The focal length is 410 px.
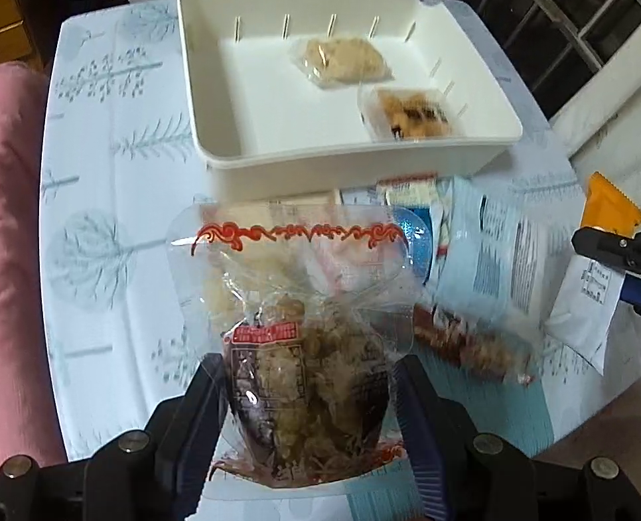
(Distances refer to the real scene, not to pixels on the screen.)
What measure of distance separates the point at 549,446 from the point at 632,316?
0.778 ft

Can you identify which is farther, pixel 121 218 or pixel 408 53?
pixel 408 53

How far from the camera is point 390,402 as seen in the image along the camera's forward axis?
105 mm

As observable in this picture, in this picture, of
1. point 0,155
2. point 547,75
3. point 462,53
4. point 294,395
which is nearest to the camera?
point 294,395

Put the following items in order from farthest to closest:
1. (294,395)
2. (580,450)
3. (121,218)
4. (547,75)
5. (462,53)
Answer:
(547,75), (580,450), (462,53), (121,218), (294,395)

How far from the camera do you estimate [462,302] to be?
0.356 meters

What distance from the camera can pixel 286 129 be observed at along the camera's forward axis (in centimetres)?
40.7

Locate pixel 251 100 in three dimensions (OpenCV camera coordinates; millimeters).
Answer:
(-73, -171, 412)

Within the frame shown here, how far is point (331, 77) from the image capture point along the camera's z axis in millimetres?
430

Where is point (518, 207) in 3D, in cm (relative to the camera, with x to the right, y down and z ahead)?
(23.6, -6.3, 44.5)

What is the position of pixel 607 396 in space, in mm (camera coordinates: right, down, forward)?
(350, 163, 388)

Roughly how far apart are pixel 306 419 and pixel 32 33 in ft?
4.914

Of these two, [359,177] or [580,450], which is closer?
[359,177]

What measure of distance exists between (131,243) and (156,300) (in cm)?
5.7

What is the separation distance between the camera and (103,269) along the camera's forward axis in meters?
0.322

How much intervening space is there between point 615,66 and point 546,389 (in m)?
0.406

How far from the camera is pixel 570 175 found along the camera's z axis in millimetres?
494

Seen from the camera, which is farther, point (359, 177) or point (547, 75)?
point (547, 75)

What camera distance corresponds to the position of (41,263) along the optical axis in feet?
1.013

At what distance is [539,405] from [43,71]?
1.625 metres

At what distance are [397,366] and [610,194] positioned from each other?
0.231 metres

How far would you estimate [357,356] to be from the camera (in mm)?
102

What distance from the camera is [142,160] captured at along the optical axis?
364 millimetres
